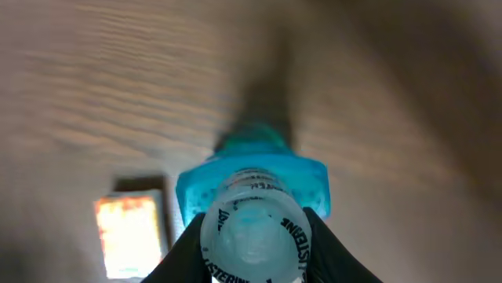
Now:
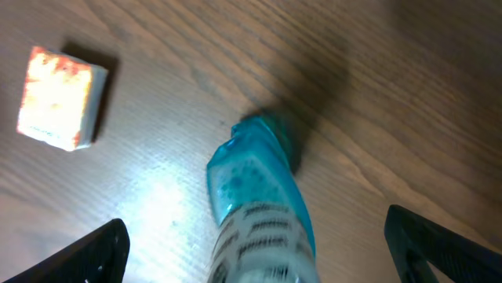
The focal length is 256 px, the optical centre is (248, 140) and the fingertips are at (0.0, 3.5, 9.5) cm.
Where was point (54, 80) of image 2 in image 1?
[126, 222]
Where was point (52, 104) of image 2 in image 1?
[130, 243]
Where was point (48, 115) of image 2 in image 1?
[131, 254]
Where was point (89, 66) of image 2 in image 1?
[148, 195]
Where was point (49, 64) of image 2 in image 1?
[115, 210]
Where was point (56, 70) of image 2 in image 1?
[124, 212]
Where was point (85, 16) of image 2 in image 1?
[123, 153]
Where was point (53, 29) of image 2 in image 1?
[102, 175]
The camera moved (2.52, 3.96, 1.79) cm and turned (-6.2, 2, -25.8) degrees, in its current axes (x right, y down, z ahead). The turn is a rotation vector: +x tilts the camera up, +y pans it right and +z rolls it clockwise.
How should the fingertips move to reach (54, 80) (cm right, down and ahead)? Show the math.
Match in image 1: (126, 222)
Lens distortion: small
Without the rotation = (126, 222) rotated by (6.2, -2, 25.8) degrees = (100, 132)
Shift in y = 132 - 80 = 52 px
Pixels from centre = 132 - 140 = -8 px
Depth = (focal length * move down - pixels from centre * move ahead) / shift = (256 * 3.96 - (-8) * 1.79) / 52 = (1013.76 - (-14.32)) / 52 = 1028.08 / 52 = 19.8 cm
Right of the camera ~ -15.3 cm
Down from the camera ~ -4.6 cm
Offset = (right, down, depth) - fingertips = (-15.3, -4.6, 19.8) - (0.0, 3.5, 9.5) = (-15.3, -8.1, 10.3) cm
Would the fingertips close on that exact spot? no
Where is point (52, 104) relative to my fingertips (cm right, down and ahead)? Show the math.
Match in image 1: (130, 243)
Lens distortion: small
Without the rotation = (130, 243) rotated by (6.2, -2, 25.8) degrees = (95, 152)
Shift in y = 152 - 104 = 48 px
Pixels from centre = 152 - 140 = 12 px
Depth = (focal length * move down - pixels from centre * move ahead) / shift = (256 * 3.96 - 12 * 1.79) / 48 = (1013.76 - 21.48) / 48 = 992.28 / 48 = 20.7 cm
Right of the camera ~ -16.2 cm
Down from the camera ~ -2.9 cm
Offset = (right, down, depth) - fingertips = (-16.2, -2.9, 20.7) - (0.0, 3.5, 9.5) = (-16.2, -6.4, 11.2) cm
Would the fingertips close on that exact spot? no
